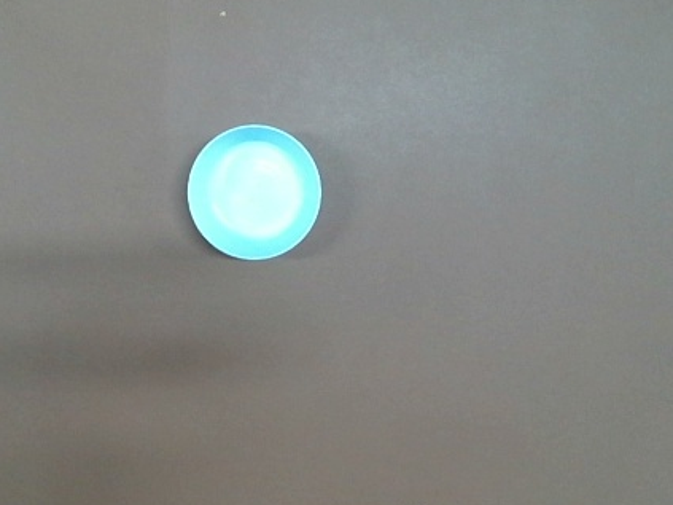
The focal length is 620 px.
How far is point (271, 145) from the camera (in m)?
0.574
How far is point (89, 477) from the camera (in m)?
0.661
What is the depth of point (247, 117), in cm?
57.9
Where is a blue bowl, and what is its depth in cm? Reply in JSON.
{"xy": [253, 191], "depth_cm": 58.9}
